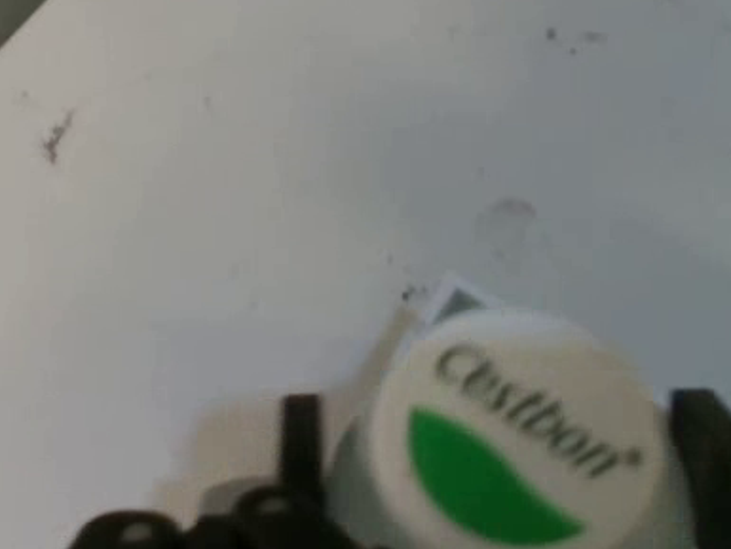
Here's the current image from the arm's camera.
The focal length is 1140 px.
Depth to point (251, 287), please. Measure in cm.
Close to 33.0 cm.

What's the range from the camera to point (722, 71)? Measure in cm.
Point (722, 71) sits about 34.2 cm away.

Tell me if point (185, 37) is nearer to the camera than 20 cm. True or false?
False

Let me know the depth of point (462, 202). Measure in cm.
Around 33.5 cm.

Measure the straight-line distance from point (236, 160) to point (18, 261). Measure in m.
About 0.072 m apart.

